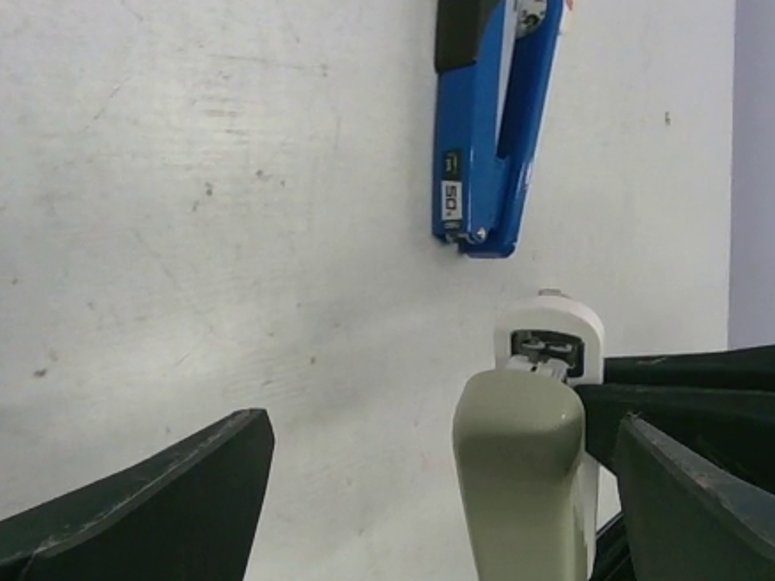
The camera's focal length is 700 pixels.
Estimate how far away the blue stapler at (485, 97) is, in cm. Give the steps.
Physical size ≈ 5.7 cm
Opposite edges: (437, 92), (544, 104)
Apparent size = √((544 - 437)² + (104 - 92)²) = 108 px
Distance from the camera = focal length · physical size / apparent size = 700 · 5.7 / 108 = 36.9 cm
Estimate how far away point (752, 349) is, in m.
0.186
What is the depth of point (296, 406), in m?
0.293
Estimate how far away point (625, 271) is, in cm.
54.1
